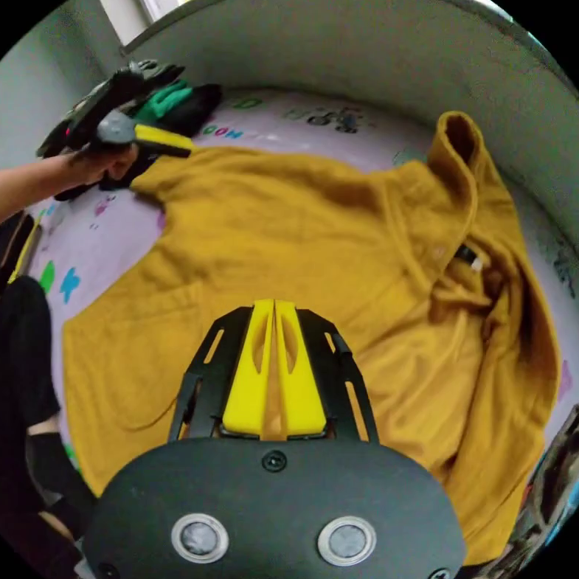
[request] Quick one: depth of pixel (203, 268)? Use inches.
[reply] 8
[request] Which of pixel (265, 257) and pixel (125, 255) is at the greater distance from the camera?
[reply] pixel (125, 255)
[request] From the camera, how far is pixel (102, 215)? Use inches.
[reply] 12
[request] Give me the depth of pixel (201, 299). Use inches.
[reply] 7
[request] How far is pixel (220, 275) from me, looking through this camera? Use inches.
[reply] 8
